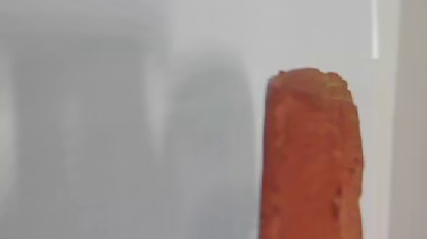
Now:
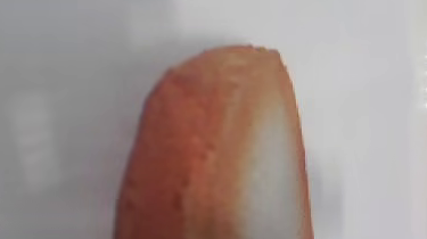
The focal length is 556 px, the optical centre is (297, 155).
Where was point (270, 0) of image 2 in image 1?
[265, 12]
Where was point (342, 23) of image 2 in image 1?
[315, 33]
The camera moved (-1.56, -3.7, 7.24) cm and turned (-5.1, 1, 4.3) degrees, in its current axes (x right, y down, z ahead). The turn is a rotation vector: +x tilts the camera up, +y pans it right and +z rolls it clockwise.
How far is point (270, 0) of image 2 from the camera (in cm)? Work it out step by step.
Same point in image 1: (265, 12)
Lens distortion: small
With the camera's turn undone = (265, 12) rotated by (5.1, -1, -4.3) degrees = (241, -39)
Disparity in y = -39 - 0 = -39 px
Pixels from centre = -39 - 155 = -194 px
Depth = (focal length * move down - pixels from centre * move ahead) / disparity = (556 * (-3.7) - (-194) * 7.24) / (-39) = (-2057.2 - (-1404.56)) / (-39) = -652.64 / (-39) = 16.7 cm
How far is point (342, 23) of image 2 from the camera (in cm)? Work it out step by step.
Same point in image 1: (315, 33)
Lens distortion: small
With the camera's turn undone = (315, 33) rotated by (5.1, -1, -4.3) degrees = (294, -21)
Disparity in x = 294 - 342 = -48 px
Pixels from centre = 294 - 297 = -3 px
Depth = (focal length * move right - pixels from centre * move ahead) / disparity = (556 * (-1.56) - (-3) * 7.24) / (-48) = (-867.36 - (-21.72)) / (-48) = -845.64 / (-48) = 17.6 cm
